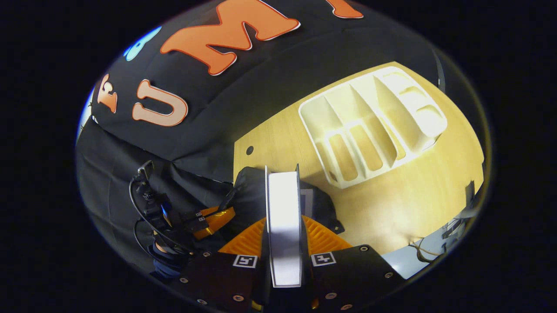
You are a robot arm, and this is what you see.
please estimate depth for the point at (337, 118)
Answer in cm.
39.5 centimetres

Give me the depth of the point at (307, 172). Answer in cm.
48.4 centimetres

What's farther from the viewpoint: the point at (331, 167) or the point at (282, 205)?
the point at (331, 167)

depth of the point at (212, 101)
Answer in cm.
47.7 centimetres

